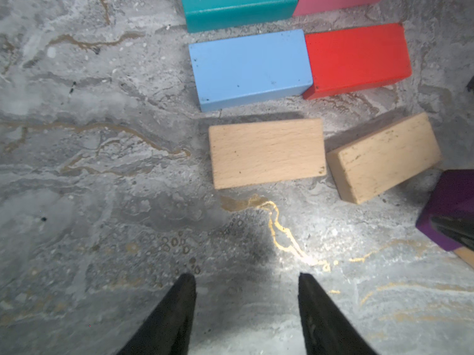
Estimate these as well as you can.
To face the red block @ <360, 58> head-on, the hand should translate 0.061 m right and 0.086 m up.
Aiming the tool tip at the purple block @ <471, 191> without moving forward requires 0.124 m right and 0.024 m up.
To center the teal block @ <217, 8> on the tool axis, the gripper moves 0.015 m left and 0.106 m up.
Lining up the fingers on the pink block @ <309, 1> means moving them 0.034 m right and 0.111 m up.
